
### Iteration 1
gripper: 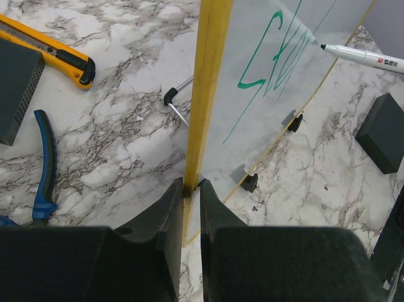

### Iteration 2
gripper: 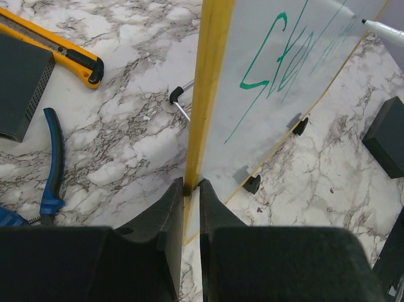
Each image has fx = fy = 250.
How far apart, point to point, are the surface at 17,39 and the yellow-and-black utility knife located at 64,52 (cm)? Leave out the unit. 4
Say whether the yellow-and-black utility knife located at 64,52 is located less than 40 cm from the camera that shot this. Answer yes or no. Yes.
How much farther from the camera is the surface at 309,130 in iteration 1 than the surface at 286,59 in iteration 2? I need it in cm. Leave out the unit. 31
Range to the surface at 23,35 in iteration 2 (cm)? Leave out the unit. 26
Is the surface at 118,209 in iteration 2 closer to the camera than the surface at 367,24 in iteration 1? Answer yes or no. Yes.
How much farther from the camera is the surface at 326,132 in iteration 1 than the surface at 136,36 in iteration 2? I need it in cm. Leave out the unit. 12
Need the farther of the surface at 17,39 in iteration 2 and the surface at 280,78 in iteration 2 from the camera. surface at 17,39 in iteration 2
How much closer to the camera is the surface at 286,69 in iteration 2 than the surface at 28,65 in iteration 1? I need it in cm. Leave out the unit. 11
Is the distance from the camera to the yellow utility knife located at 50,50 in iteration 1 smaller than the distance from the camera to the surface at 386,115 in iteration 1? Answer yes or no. Yes.
